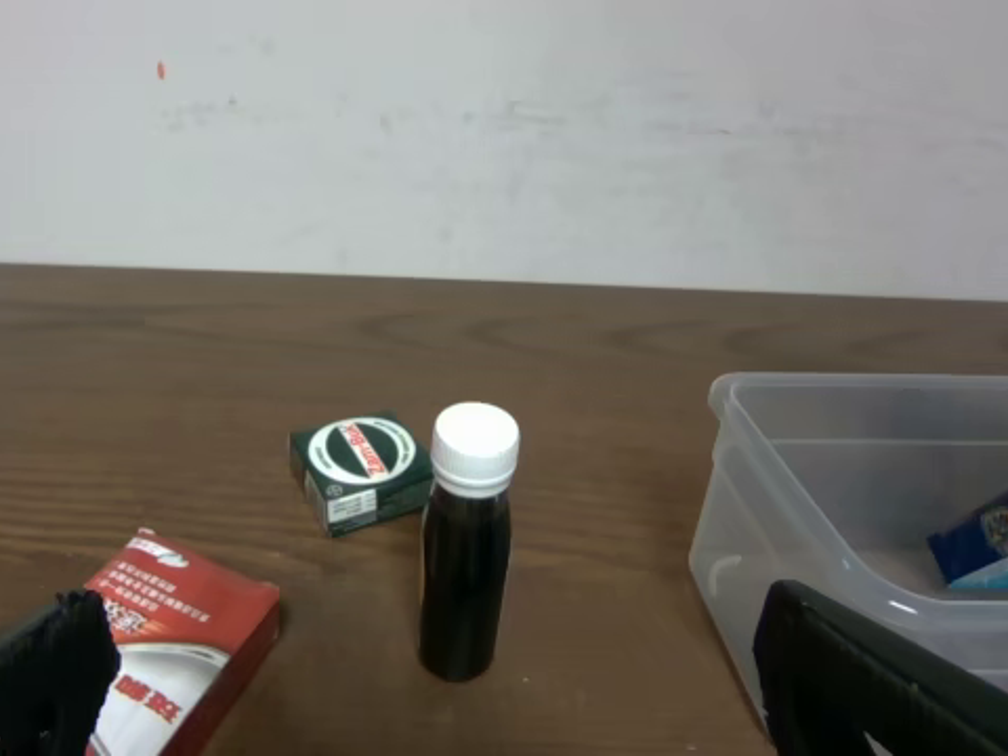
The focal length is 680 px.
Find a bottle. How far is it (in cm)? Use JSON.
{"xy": [477, 437], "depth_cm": 22.9}
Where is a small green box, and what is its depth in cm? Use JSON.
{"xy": [360, 460], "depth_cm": 35.1}
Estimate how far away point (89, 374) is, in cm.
46.0
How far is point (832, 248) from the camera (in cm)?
60.2
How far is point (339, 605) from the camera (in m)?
0.30
